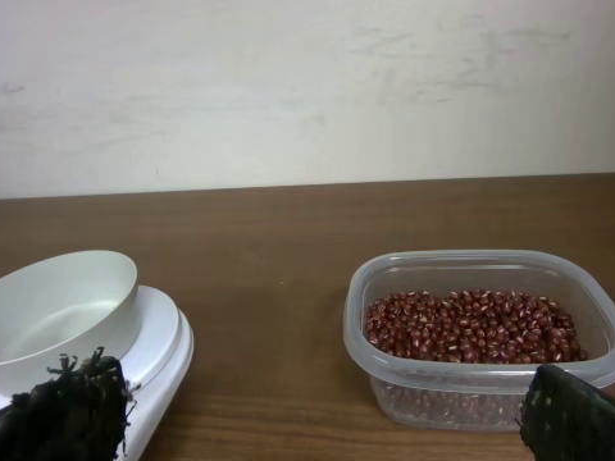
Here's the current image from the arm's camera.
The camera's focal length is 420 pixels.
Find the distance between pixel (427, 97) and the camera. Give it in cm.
55.0 centimetres.
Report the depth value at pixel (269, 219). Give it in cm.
54.7 centimetres.
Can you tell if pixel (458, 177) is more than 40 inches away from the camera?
nope
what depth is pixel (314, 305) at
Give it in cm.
38.7 centimetres or so.
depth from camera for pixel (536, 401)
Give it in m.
It's 0.089 metres away.
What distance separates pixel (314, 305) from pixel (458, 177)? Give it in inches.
They're about 13.1 inches apart.
